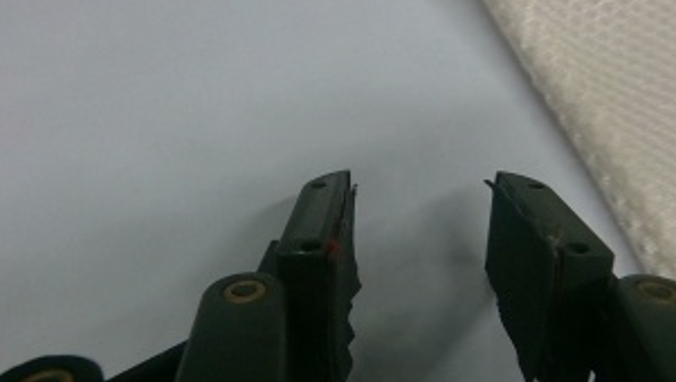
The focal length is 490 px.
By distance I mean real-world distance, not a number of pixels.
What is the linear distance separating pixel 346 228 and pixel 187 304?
0.151 ft

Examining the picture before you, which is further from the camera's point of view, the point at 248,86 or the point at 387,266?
the point at 248,86

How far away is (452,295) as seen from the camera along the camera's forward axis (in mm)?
110

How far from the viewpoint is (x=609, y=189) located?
0.116 metres

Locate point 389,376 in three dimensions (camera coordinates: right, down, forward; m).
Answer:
(0.011, 0.040, 0.104)

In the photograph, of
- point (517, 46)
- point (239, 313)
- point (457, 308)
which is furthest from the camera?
point (517, 46)

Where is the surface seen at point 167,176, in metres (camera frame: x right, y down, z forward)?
(-0.042, -0.004, 0.125)

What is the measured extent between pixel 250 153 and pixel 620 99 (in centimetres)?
9.9

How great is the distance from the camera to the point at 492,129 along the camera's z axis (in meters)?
0.126

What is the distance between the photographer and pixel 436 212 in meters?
0.118

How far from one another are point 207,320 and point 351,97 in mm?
82

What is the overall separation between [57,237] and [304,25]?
0.275 feet

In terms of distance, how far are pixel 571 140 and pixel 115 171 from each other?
116 mm

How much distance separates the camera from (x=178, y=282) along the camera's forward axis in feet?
0.376

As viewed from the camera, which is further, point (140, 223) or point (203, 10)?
point (203, 10)

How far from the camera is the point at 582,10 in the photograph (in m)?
0.135

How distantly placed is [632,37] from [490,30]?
0.040 metres

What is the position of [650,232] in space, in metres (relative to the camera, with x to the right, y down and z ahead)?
(0.075, 0.010, 0.111)

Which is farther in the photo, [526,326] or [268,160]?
[268,160]

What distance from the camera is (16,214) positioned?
123 mm

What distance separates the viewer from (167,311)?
0.369 ft

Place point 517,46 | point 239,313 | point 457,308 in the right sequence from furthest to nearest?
point 517,46 → point 457,308 → point 239,313

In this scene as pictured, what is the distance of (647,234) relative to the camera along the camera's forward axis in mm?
111
